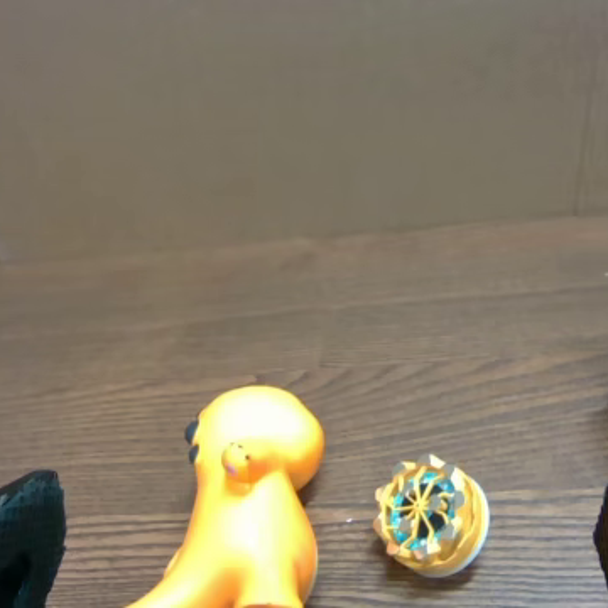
Horizontally in the photo, is the path from the orange dinosaur toy at pixel x=244, y=563 to the small round gold toy at pixel x=431, y=524 to the right or to the left? right
Quick one: down or up in the image to get the gripper clear of the orange dinosaur toy at pixel x=244, y=563? up
Does pushing the gripper 5 cm ahead make its fingertips overshoot the small round gold toy at pixel x=431, y=524? No.
